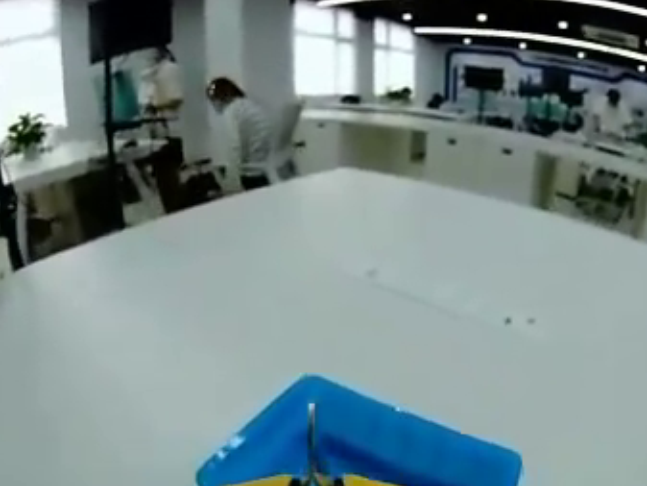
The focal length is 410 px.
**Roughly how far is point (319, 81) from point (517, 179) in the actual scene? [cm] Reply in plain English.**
The actual distance between point (319, 81) and point (517, 179) is close to 393.4 cm.

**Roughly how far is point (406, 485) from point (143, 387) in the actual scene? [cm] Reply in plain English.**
The actual distance between point (406, 485) and point (143, 387) is close to 24.8 cm.

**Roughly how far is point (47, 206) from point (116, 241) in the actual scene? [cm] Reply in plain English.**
The actual distance between point (47, 206) and point (116, 241) is close to 250.4 cm.

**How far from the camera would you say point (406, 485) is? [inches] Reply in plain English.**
The distance between the lens and point (406, 485) is 9.5 in.

